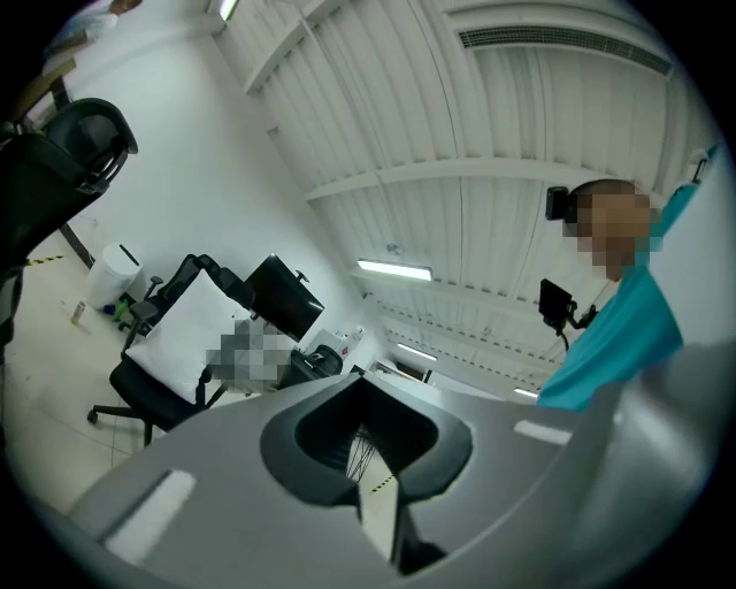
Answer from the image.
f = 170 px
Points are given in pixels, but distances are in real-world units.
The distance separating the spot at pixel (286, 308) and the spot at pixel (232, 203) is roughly 152 cm.
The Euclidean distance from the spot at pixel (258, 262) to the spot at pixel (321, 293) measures 123 cm.
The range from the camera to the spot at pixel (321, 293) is 306 cm.
